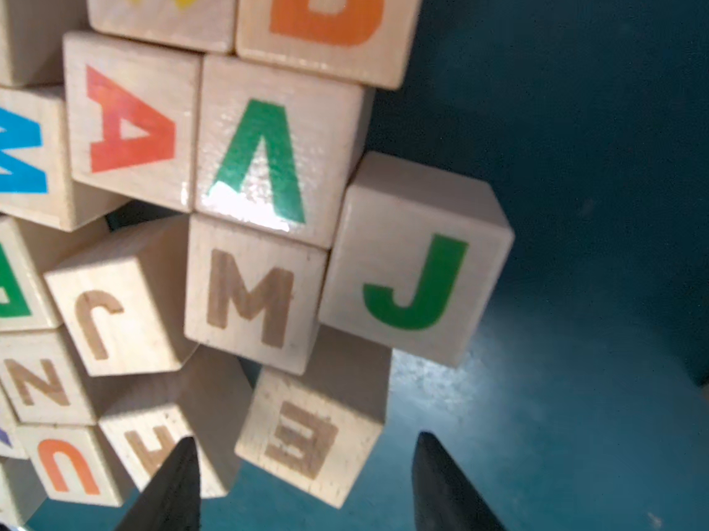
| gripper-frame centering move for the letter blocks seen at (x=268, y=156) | left: 1.0 centimetres, then up: 6.6 centimetres |
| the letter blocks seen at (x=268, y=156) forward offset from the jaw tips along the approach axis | 1.4 centimetres |
